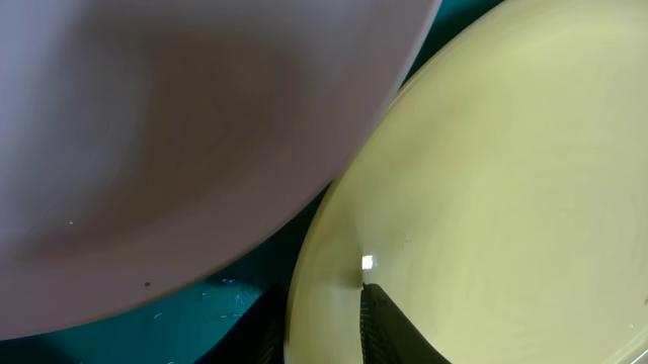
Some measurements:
Report the depth value at the point at 428,283.
approx. 10.5 cm

What's the range from the camera to the point at 138,93?
approx. 7.5 cm

What's the 3D distance the point at 474,121 to the point at 19,91?
approx. 10.8 cm

Give the depth of the point at 39,305 relative to the camera.
approx. 7.0 cm

Estimate how far from the lens the point at 38,228 is.
approx. 7.9 cm

What is the depth value of the point at 19,91?
approx. 7.0 cm

What distance is the point at 474,121 from the camera at?
approx. 8.9 cm

distance from camera to the point at 418,127?
approx. 8.6 cm

